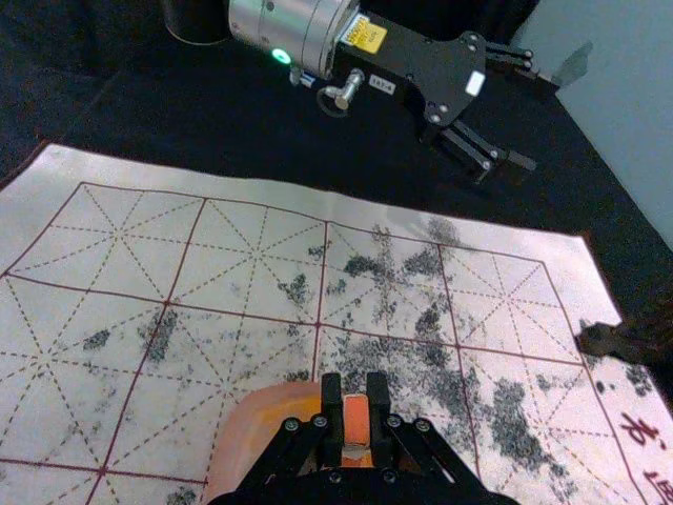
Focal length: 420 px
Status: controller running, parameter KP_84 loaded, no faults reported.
Input: Can you tell how far the small block near (x=358, y=424) is from the camera?
Output: 15.0 centimeters
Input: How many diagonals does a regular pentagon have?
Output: A regular pentagon has five diagonals.
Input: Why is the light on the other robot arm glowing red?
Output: The light on that arm is actually glowing green, not red.
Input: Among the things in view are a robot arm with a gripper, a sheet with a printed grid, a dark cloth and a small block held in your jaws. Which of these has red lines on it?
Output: Sheet
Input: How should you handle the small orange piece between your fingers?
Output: Grip it gently but firmly
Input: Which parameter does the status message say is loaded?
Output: The loaded parameter is KP_84.
